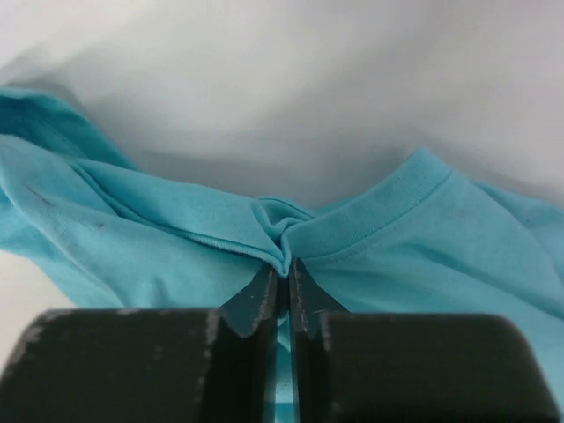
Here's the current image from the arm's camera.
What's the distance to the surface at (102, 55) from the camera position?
0.128 m.

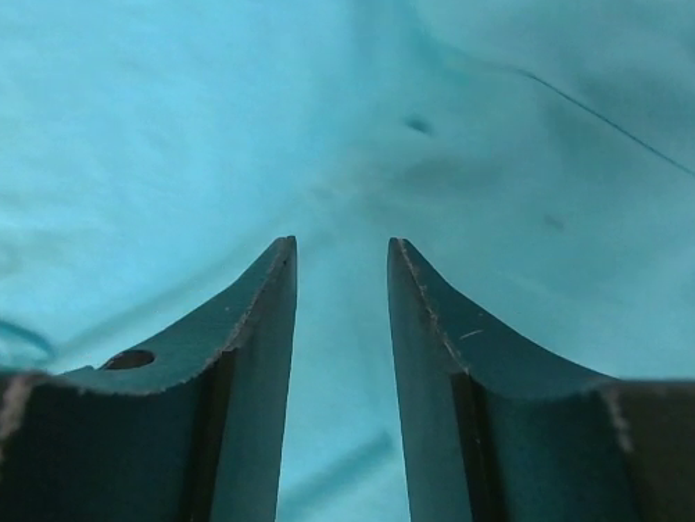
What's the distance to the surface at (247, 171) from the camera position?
0.211 m.

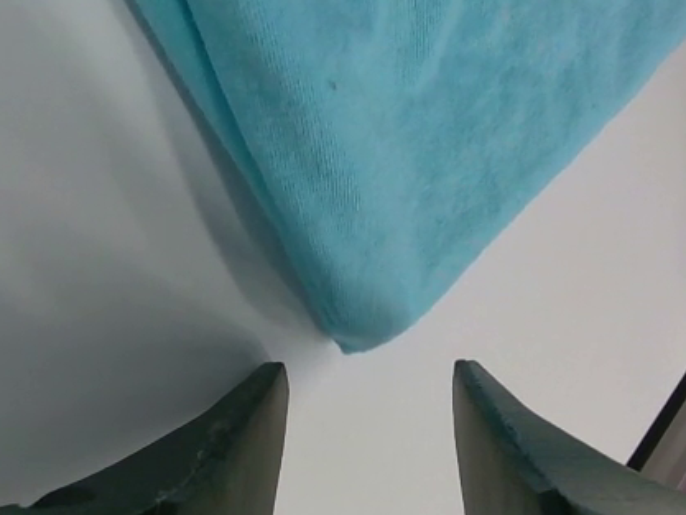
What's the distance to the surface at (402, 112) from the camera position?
0.136 m.

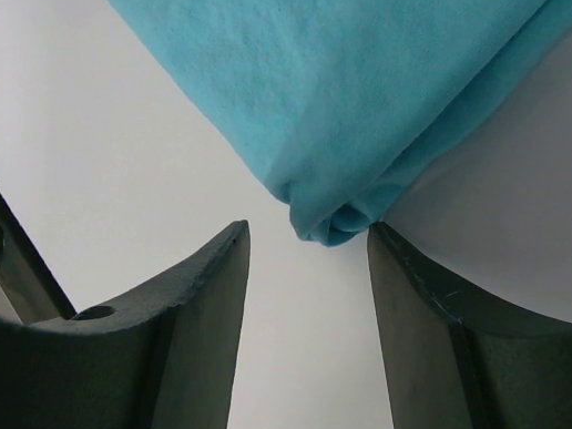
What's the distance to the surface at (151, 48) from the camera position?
0.185 m.

